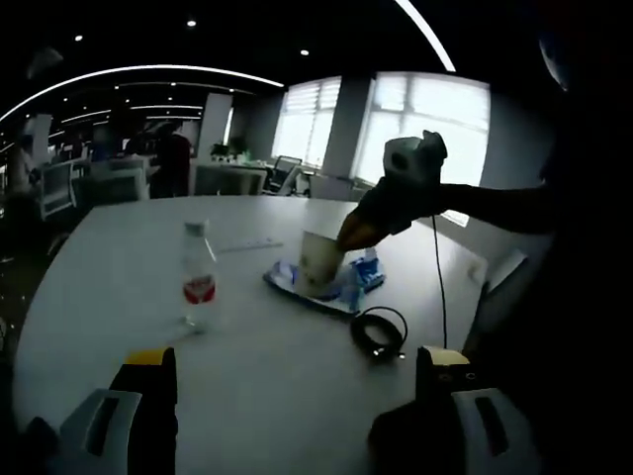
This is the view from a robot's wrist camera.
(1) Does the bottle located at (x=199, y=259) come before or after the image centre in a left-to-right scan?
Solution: Before
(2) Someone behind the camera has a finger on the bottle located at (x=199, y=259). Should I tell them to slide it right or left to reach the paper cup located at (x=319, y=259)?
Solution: Right
